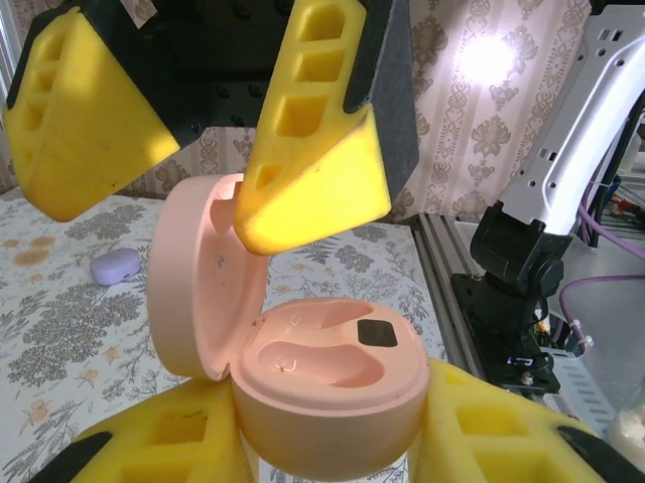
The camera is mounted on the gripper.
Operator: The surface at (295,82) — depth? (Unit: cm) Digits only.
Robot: 8.7
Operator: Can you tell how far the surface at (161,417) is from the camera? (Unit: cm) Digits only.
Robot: 6.7
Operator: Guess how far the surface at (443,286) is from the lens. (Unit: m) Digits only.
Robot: 0.544
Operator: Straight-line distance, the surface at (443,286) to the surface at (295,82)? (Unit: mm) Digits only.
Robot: 497
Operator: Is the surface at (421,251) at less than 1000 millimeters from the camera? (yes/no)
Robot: Yes
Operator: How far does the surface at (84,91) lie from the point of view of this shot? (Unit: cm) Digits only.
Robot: 12.1
